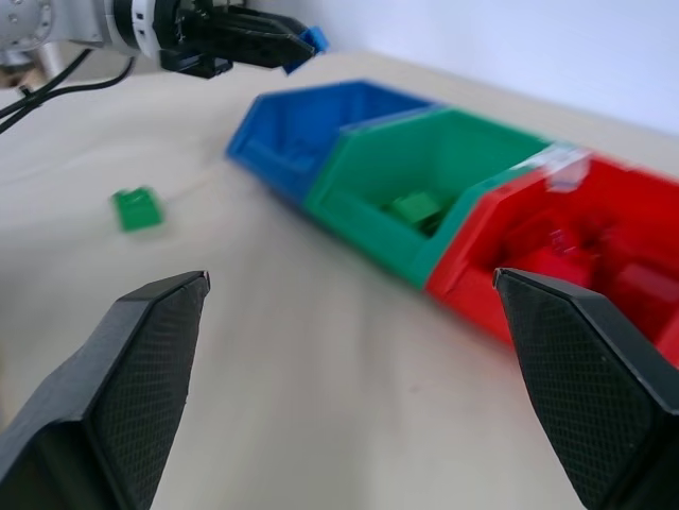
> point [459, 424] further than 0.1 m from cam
Yes.
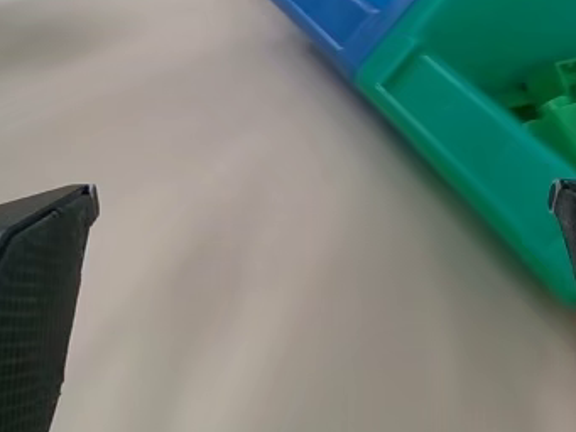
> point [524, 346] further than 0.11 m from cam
Yes.
